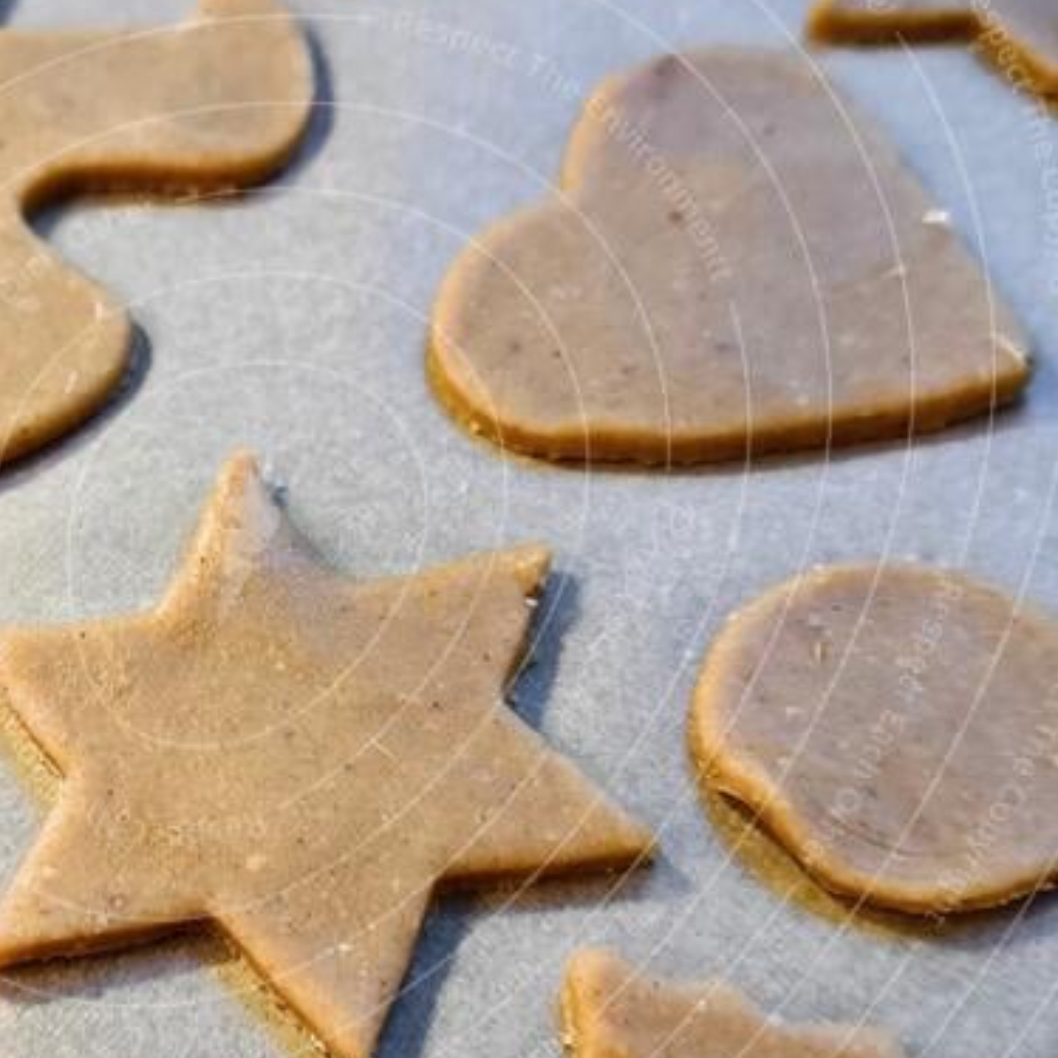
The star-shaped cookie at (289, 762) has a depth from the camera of 12.1 inches.
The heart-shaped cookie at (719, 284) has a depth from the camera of 13.4 inches.
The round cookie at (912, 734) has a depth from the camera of 12.2 inches.
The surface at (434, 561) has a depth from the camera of 12.8 inches.
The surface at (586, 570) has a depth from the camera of 12.8 inches.
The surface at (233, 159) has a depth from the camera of 13.9 inches.
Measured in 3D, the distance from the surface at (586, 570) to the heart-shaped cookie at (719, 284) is 1.4 inches.
